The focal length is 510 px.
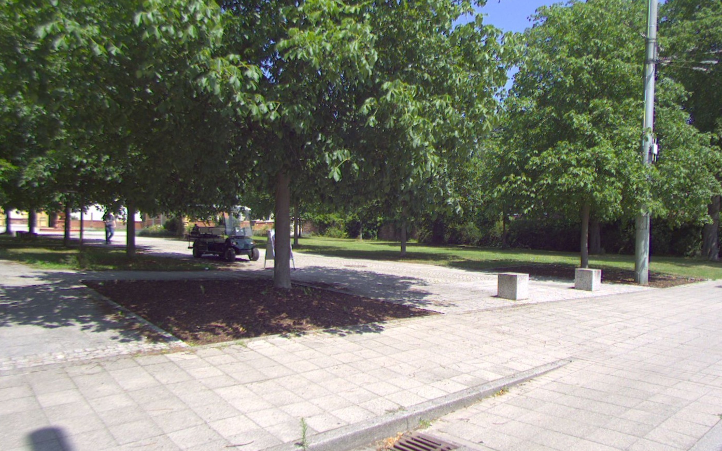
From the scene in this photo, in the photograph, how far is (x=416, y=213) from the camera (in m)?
11.2

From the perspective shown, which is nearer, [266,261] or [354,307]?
[354,307]

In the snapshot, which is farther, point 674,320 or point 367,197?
point 367,197

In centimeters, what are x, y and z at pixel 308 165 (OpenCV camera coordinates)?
(-79, -87, 777)

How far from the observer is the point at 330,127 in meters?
7.32

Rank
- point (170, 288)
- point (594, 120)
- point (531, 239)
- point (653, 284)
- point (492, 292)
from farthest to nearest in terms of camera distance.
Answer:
point (531, 239) > point (594, 120) > point (653, 284) > point (492, 292) > point (170, 288)

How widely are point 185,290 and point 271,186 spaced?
2716mm

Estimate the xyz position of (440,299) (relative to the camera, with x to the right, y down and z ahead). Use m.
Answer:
(1.49, 1.33, 9.52)

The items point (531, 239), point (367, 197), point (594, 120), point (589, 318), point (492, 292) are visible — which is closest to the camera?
point (589, 318)

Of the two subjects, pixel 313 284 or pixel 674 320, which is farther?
pixel 313 284

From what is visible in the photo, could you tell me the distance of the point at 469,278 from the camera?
13.7 m

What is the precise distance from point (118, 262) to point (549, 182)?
485 inches

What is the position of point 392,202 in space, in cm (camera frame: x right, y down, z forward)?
(66, -45, 1071)

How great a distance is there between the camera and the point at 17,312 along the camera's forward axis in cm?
656

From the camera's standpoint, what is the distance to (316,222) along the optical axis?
193 ft

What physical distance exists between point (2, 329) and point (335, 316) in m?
4.04

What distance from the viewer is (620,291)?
1129 cm

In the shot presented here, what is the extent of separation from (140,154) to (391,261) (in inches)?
441

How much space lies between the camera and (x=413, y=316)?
764cm

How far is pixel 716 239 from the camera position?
82.8ft

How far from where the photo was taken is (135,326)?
624 cm

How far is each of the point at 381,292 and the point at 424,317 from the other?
2595 mm

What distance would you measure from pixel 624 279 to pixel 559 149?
14.2 feet
